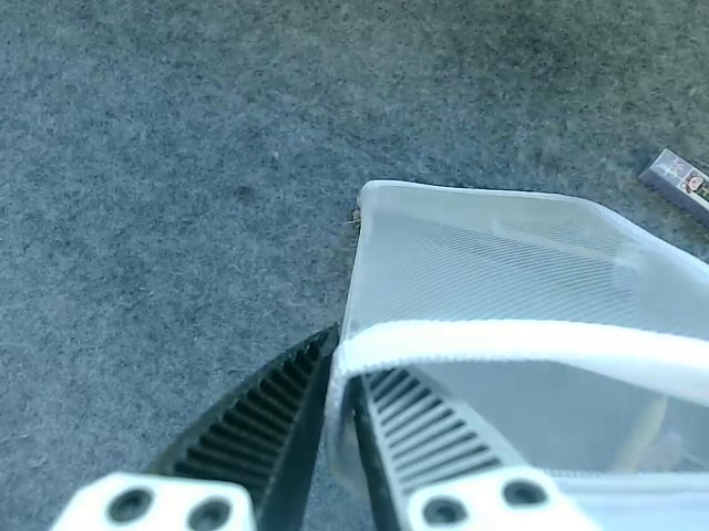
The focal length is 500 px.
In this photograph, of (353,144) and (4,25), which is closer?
(353,144)

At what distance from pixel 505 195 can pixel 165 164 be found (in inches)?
8.02

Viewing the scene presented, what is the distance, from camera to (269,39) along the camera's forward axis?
319 millimetres

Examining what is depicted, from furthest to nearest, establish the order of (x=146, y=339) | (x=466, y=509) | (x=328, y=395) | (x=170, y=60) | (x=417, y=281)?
(x=170, y=60) > (x=146, y=339) > (x=417, y=281) > (x=328, y=395) > (x=466, y=509)

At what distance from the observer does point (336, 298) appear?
0.283m

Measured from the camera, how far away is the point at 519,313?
0.255m

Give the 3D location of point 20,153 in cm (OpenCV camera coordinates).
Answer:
(-21.0, -7.1, 31.5)

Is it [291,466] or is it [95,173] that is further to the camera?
[95,173]

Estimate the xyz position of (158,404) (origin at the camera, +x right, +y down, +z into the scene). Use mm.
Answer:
(-108, 77, 278)

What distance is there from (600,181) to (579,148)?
2.3 centimetres

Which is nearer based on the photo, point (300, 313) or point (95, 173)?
point (300, 313)

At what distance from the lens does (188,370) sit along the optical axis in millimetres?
281

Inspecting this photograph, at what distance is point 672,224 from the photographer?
0.913 feet

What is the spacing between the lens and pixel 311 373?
11.5 centimetres

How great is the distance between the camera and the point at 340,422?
114 mm

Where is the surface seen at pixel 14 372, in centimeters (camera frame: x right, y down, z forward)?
(-19.4, 6.1, 28.6)

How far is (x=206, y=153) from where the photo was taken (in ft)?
1.005

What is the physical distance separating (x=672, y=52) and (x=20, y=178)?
1.328 ft

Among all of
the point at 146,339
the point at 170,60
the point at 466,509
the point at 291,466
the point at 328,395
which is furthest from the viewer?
the point at 170,60

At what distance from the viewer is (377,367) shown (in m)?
0.106

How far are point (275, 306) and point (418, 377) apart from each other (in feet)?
0.613

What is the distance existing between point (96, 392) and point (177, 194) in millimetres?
122

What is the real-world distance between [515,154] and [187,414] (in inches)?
9.33
